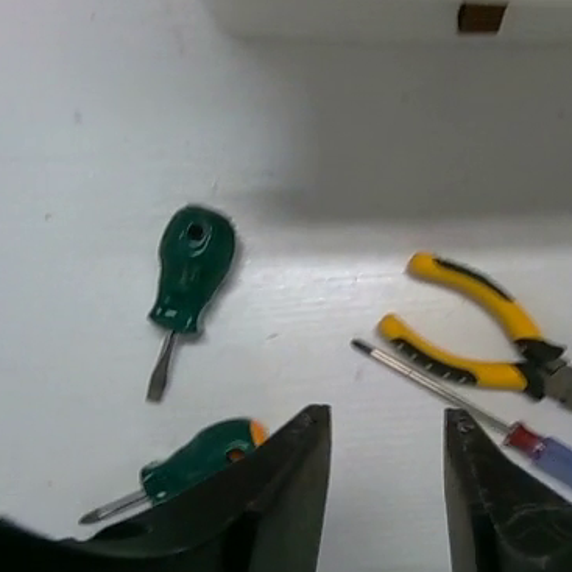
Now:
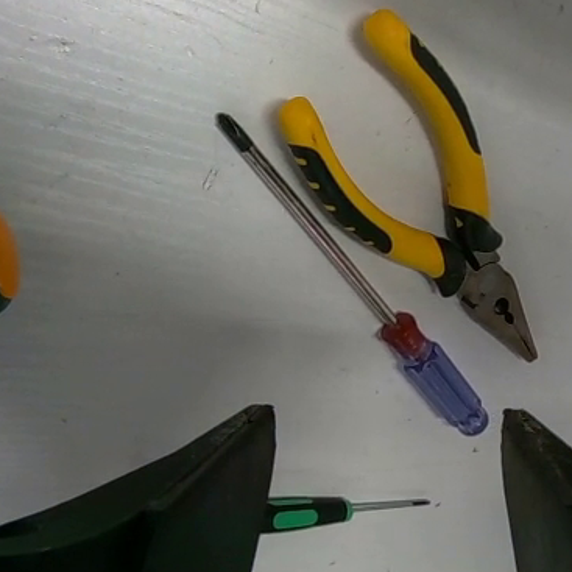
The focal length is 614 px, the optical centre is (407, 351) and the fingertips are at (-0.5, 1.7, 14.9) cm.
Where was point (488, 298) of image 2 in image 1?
out of view
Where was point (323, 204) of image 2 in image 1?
[424, 367]
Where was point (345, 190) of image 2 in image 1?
[430, 353]
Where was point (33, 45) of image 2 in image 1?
[260, 344]
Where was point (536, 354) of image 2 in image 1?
out of view
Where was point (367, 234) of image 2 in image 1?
[457, 375]
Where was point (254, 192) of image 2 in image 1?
[385, 375]
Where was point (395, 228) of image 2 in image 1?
[475, 366]
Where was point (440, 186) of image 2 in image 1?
[501, 331]
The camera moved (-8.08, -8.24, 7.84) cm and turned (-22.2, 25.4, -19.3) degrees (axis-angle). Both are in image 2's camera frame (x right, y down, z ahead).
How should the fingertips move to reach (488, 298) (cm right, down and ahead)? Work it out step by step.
In image 1: out of view, so can't triangulate
Depth by eye ≈ 25.2 cm
Right of the camera = (x - centre x) * depth / focal length = (488 - 407) * 25.2 / 614 = 3.3 cm
Down from the camera = (y - centre y) * depth / focal length = (298 - 351) * 25.2 / 614 = -2.2 cm
From the fingertips = (right, down, depth) - fingertips = (3.3, -2.2, 25.2) - (-0.5, 1.7, 14.9) = (3.8, -3.9, 10.3) cm
Between the fingers? no
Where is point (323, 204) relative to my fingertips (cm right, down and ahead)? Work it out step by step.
In image 1: (424, 367)
Lens distortion: small
With the camera's turn undone = (424, 367) rotated by (22.2, -25.4, 19.3) degrees = (167, 62)
Parallax in x = 167 - 323 = -156 px
Pixels from centre = 167 - 407 = -240 px
Depth = (focal length * move right - pixels from centre * move ahead) / parallax = (614 * (-8.08) - (-240) * 7.84) / (-156) = (-4961.12 - (-1881.6)) / (-156) = -3079.52 / (-156) = 19.7 cm
Right of the camera = (x - centre x) * depth / focal length = (323 - 407) * 19.7 / 614 = -2.7 cm
Down from the camera = (y - centre y) * depth / focal length = (204 - 351) * 19.7 / 614 = -4.7 cm
From the fingertips = (right, down, depth) - fingertips = (-2.7, -4.7, 19.7) - (-0.5, 1.7, 14.9) = (-2.2, -6.4, 4.8) cm
Between the fingers? no
